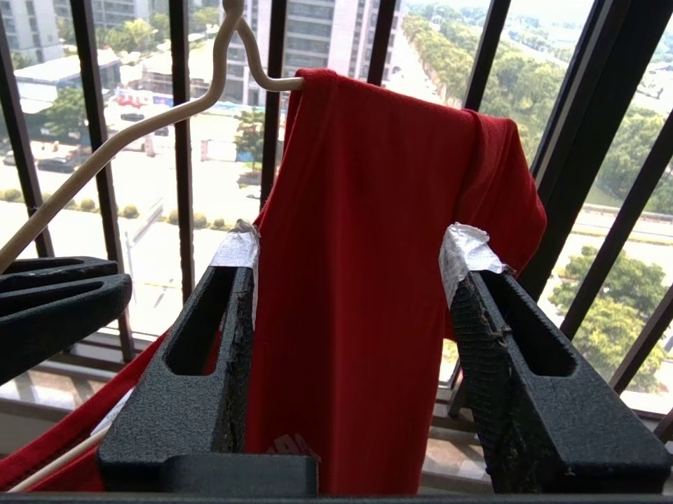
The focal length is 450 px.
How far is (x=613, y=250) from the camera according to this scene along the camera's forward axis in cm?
58.8

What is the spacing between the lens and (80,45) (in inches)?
19.85

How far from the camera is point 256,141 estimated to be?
0.56m

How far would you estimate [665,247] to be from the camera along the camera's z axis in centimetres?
59.0

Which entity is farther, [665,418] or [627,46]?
[665,418]

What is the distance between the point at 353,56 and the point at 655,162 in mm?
358

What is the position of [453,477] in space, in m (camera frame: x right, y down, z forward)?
(0.168, 0.325, 0.669)

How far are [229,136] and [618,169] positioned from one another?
0.46 metres

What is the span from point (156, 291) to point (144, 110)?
280 millimetres

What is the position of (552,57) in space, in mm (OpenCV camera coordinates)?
(226, -205, 495)

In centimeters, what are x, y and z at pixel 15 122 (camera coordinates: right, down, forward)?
(-39.9, -16.2, 55.5)

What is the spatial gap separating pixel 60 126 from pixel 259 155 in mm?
256

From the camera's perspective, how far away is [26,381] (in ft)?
2.36

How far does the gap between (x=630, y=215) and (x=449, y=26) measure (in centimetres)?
31.3

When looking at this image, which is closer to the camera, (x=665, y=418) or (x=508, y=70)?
(x=508, y=70)

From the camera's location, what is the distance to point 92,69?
51.8cm

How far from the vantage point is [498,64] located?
50.1 cm

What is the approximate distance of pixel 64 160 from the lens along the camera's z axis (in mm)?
594

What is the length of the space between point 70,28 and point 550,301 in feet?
2.25

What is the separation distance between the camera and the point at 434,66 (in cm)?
50.5
